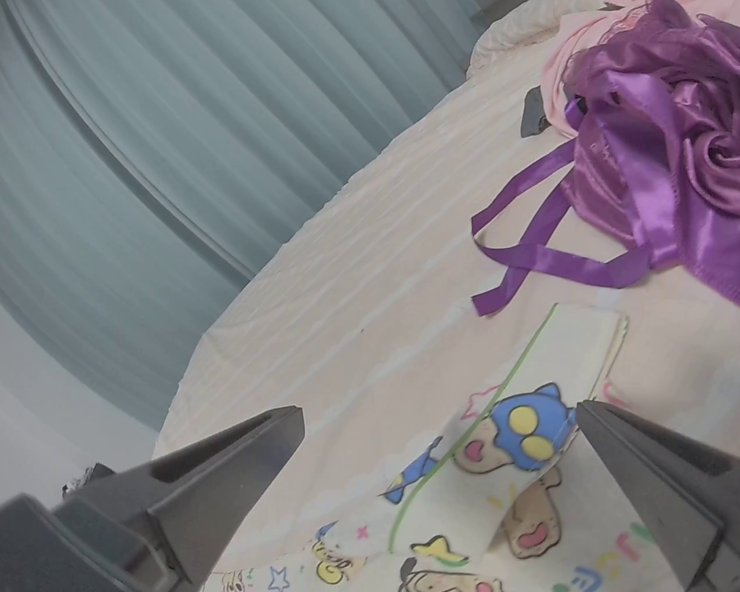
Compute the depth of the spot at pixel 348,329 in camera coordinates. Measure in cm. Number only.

32.5

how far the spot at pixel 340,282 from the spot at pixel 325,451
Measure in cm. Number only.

24.4

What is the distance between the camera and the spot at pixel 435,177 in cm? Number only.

41.4

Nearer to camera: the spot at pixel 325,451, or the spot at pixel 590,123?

spot at pixel 590,123

